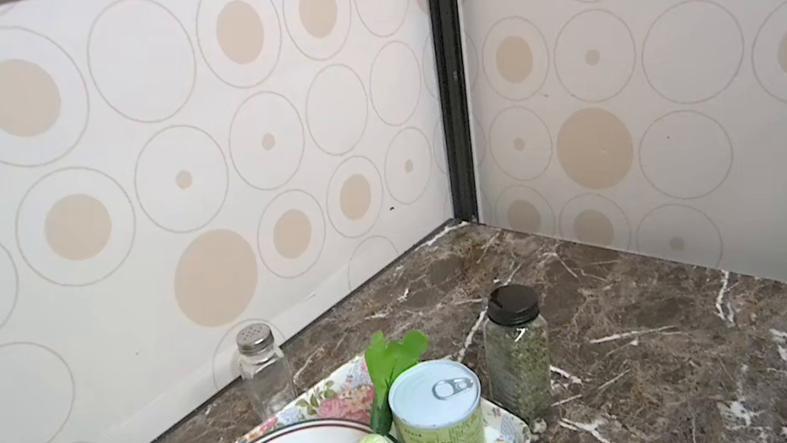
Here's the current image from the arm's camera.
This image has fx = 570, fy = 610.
Width across the black-capped herb jar at (513, 331), please.
5.3 centimeters.
longest dimension the black-capped herb jar at (513, 331)
11.4 centimeters.
What is the depth value of the black-capped herb jar at (513, 331)?
46.8 centimeters.
